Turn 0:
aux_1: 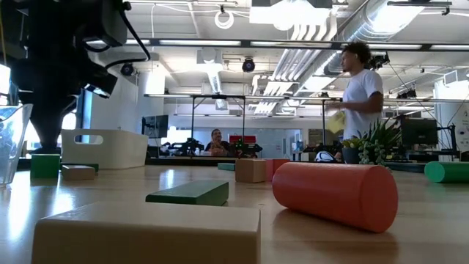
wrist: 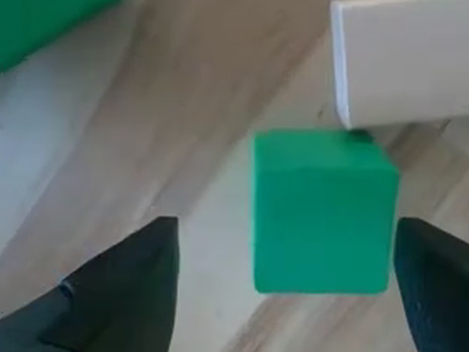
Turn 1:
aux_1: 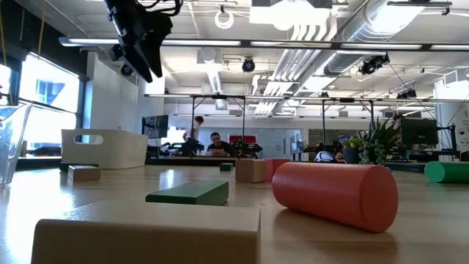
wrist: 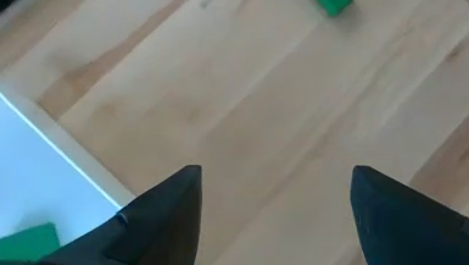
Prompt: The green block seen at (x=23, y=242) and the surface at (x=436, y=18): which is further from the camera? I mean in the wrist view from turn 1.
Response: surface at (x=436, y=18)

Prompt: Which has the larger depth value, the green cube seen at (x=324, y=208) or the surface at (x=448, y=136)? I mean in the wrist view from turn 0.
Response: surface at (x=448, y=136)

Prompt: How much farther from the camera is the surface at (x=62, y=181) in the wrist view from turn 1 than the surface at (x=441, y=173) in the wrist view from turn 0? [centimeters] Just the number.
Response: 15.4

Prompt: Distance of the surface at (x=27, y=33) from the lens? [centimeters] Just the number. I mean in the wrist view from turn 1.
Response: 31.2

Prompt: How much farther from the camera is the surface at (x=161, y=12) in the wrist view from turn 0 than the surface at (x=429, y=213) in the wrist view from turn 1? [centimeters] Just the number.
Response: 5.4

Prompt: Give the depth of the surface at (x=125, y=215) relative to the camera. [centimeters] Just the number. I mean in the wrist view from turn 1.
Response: 7.5

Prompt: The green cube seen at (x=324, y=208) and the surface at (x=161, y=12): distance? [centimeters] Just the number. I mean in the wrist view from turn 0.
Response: 6.2

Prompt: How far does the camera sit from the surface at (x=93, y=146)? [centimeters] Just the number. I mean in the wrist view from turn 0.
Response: 14.4

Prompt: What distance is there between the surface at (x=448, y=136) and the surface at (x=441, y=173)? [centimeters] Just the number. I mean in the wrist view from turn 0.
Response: 1.0

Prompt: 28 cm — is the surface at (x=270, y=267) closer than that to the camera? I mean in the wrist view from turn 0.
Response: Yes.

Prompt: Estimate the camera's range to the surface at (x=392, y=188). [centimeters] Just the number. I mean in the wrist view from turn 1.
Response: 8.9

